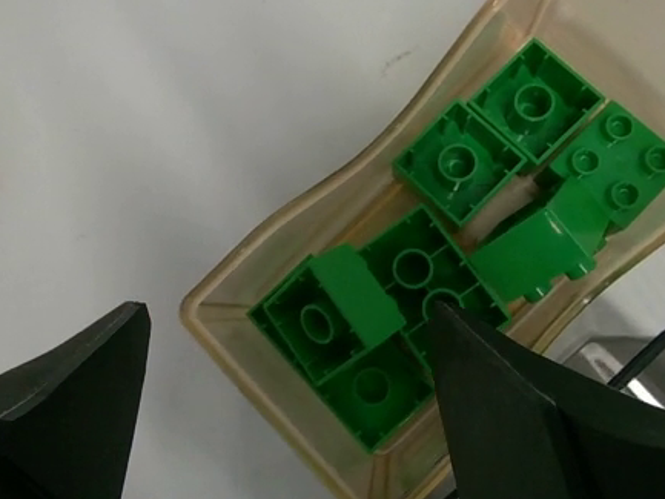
Assess if the surface at (102,358) is at a larger distance from the camera than the surface at (258,370). No
Any idea how far the tan-orange container at (656,23) is from the surface at (52,85)? (in centimeters) 22.3 centimeters
What distance is the tan-orange container at (656,23) from the camera at? (in centimeters) 17.7 centimeters
